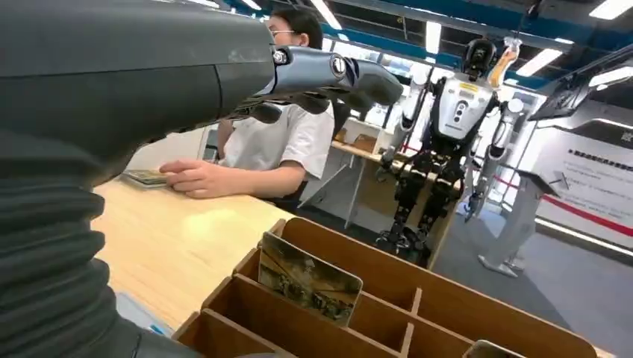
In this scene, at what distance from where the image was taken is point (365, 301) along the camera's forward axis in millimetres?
177

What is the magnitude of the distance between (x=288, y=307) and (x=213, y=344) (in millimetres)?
40

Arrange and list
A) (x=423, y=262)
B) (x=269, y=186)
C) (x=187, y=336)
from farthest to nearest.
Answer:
(x=423, y=262) → (x=269, y=186) → (x=187, y=336)

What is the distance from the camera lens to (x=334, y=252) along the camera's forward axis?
0.689ft

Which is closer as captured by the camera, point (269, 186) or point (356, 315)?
point (356, 315)

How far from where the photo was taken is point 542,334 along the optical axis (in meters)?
0.177

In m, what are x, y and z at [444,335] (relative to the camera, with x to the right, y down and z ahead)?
(0.066, 0.080, 0.165)

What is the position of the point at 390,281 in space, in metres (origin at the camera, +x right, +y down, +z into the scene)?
(0.046, 0.062, 0.200)

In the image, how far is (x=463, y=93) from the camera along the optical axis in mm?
1855

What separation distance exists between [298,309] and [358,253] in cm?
5.7

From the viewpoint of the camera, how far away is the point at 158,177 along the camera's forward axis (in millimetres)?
551

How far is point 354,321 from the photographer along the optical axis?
7.08 inches

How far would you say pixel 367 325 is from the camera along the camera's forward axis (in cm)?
17.8

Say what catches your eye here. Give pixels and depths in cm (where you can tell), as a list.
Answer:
- box (417, 272): 19.4 cm
- card (309, 278)

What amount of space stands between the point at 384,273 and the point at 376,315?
0.031 meters

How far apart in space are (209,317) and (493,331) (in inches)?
6.21

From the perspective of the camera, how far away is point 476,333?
0.613 feet

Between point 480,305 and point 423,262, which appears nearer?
point 480,305
